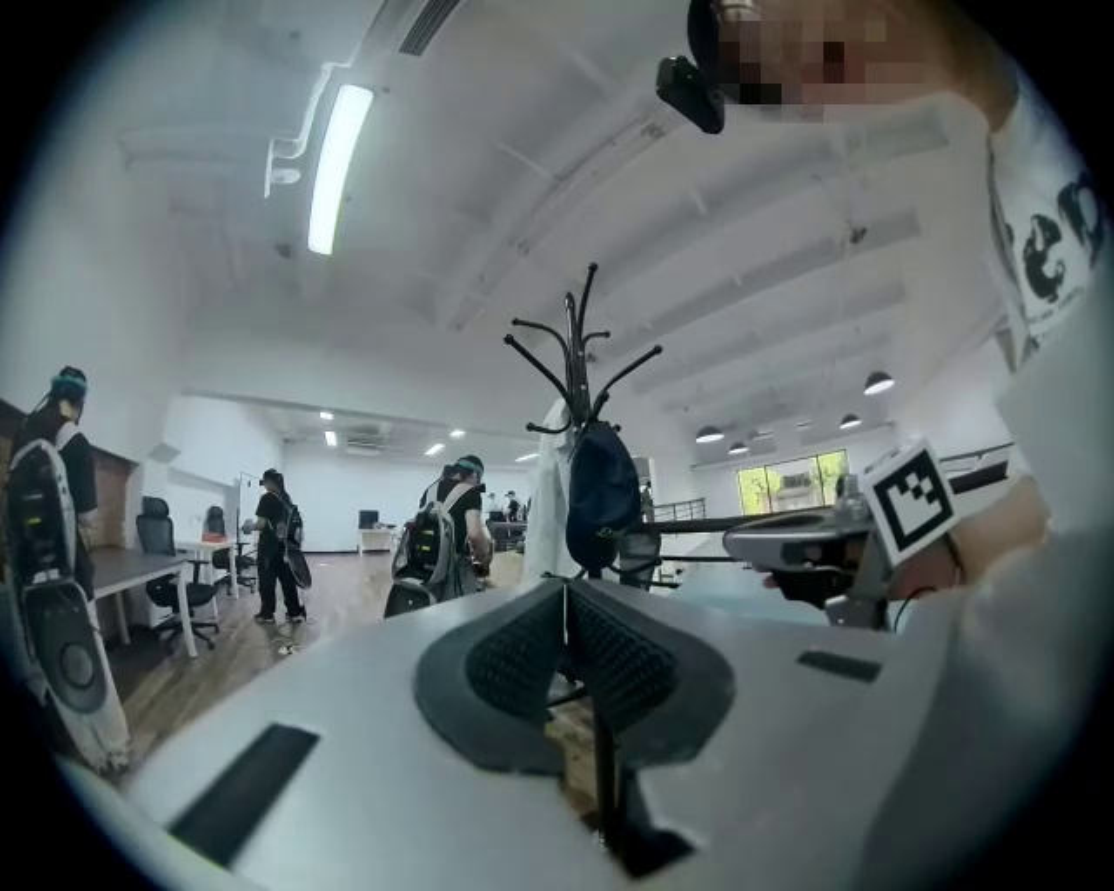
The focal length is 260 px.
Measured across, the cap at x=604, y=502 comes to 4.9 in.
